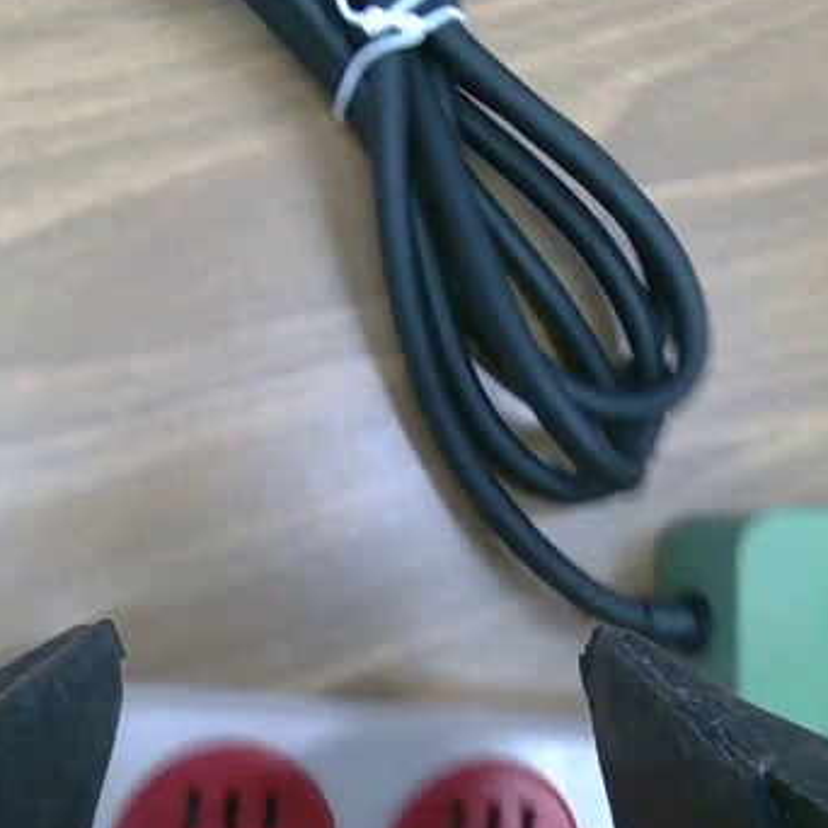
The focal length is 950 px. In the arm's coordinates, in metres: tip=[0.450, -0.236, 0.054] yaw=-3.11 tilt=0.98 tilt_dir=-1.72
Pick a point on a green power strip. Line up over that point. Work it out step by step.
Green power strip: at (778, 575)
Going straight down, the gripper lands at: (310, 637)
Offset right in the picture ≈ 0.085 m
Offset up in the picture ≈ 0.011 m
Picture right, in the arm's axes = (cos(yaw), sin(yaw)) = (cos(-3.11), sin(-3.11)) = (-1.000, -0.032)
Picture up, in the arm's axes = (-sin(yaw), cos(yaw)) = (0.032, -1.000)
Move = offset right × picture right + offset up × picture up = 0.085 × (-1.000, -0.032) + 0.011 × (0.032, -1.000) = (-0.085, -0.014) m
Target = tip + move = (0.450, -0.236) + (-0.085, -0.014) = (0.365, -0.250) m
Distance to move = √((-0.085)² + (-0.014)²) = 0.086 m
Lined up to begin with (within 0.02 m)? 0.086 ≥ 0.02, so no
